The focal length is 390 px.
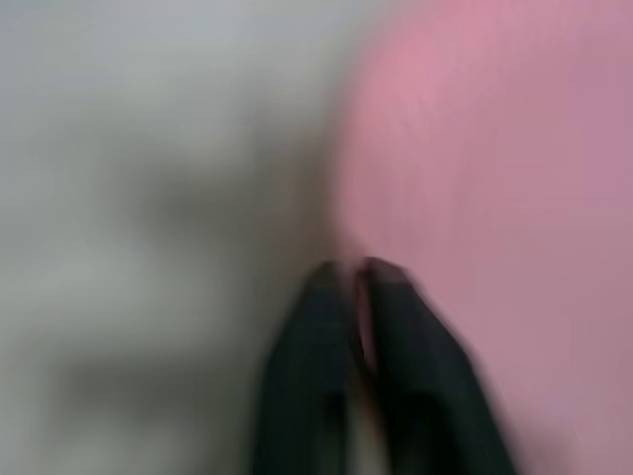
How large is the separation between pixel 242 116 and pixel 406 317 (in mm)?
83

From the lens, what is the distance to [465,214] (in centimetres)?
11.8

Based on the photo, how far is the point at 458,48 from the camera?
0.405 feet

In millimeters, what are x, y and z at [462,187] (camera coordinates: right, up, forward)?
(45, 16, 120)

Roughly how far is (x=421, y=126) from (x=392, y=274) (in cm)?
5.6

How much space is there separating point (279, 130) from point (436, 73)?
0.052m

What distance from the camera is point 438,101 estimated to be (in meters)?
0.121

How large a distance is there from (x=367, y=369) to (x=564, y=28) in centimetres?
14.1

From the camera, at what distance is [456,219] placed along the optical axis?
0.117 m

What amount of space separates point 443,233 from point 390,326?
5.3 centimetres

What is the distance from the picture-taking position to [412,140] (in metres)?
0.117

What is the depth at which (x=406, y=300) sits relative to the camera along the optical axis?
0.247 ft

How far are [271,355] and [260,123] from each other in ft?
0.256

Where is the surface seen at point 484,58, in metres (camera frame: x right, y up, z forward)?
(0.055, 0.060, 0.127)

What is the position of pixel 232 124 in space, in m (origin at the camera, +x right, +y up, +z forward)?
(-0.026, 0.036, 0.121)

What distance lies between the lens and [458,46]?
12.4 centimetres

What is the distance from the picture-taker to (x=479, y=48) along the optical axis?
0.126 meters

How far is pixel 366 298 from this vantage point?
80 millimetres
